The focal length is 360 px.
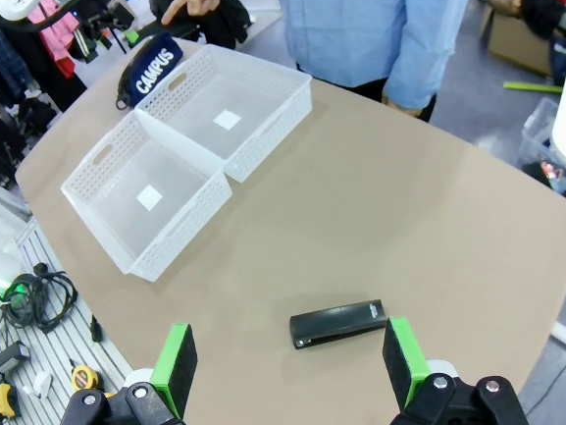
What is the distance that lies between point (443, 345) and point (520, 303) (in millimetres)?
122

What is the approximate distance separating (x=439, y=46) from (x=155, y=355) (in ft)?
2.216

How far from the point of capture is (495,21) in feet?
5.224

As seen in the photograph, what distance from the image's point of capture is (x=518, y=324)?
0.371m

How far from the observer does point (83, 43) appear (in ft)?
5.239

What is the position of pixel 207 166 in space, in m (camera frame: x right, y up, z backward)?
(-0.122, 0.075, -0.564)

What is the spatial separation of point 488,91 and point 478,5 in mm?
1097

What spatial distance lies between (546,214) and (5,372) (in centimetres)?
121.7

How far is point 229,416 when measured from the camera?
40.5cm

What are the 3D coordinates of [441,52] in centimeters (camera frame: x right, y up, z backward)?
(27.6, 28.2, -53.6)

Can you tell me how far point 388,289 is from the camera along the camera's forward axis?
44.1 centimetres

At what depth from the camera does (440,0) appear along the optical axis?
44.9cm

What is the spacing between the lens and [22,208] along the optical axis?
6.480 feet

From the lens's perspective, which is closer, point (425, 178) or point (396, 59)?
point (425, 178)

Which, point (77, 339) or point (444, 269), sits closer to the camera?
point (444, 269)

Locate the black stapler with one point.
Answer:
(338, 322)

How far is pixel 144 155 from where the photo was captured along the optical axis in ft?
2.213

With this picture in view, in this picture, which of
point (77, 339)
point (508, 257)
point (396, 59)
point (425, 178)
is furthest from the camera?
point (77, 339)
